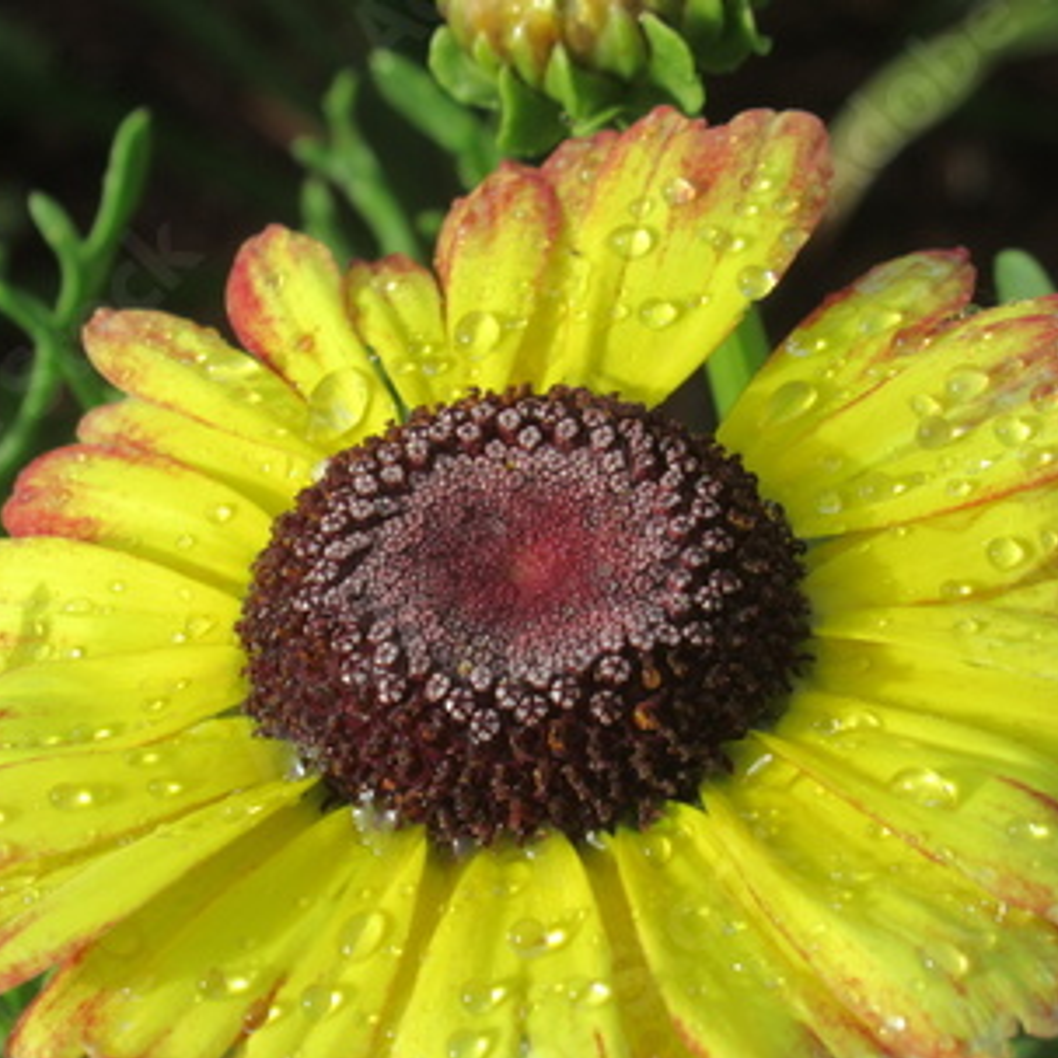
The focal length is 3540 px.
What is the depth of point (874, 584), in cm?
14.6
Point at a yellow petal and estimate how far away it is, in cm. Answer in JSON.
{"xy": [927, 403], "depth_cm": 14.5}
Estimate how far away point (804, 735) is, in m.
0.14
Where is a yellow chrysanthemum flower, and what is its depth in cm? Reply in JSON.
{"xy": [549, 700], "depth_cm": 14.4}
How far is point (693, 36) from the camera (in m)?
0.16
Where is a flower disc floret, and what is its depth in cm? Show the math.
Location: (522, 619)
Endpoints: (249, 647), (794, 584)
Apparent span = sqrt((794 - 249)^2 + (647 - 584)^2) = 549 px
Real span ≈ 2.3 cm
Depth = focal length * real span / apparent span = 3540 * 2.3 / 549 = 14.8 cm
